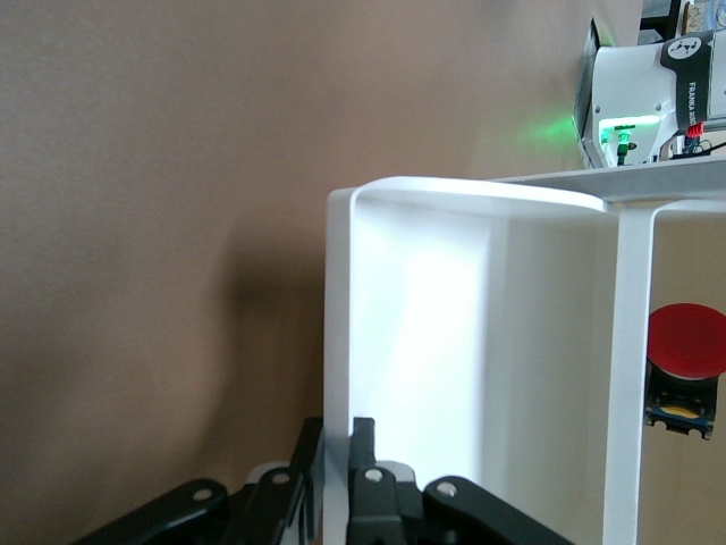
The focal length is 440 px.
Question: How far away does the point at [518, 242] sit from the point where this was shot?
Answer: 22.5 centimetres

Question: How far away does the point at [222, 21] sit from the point where this was shot?
Answer: 19.5 centimetres

Question: How far away does the point at [125, 274] sit from the point where this was shot?
Answer: 17.0 centimetres

Question: How far away does the point at [563, 462] sit from the point where this was shot?
Answer: 21.2 centimetres

Question: How far away does the point at [540, 513] sit from the point where this was shot?
Answer: 21.9 centimetres

Question: How far away does the point at [464, 241] sit from the point where this was shot?
Answer: 21.6 centimetres

Question: Is distance camera to the point at [78, 122] smaller than 7.7 centimetres?
Answer: no

Question: What distance is there between the point at [125, 274] and the point at [222, 21]?
Answer: 12.0 centimetres

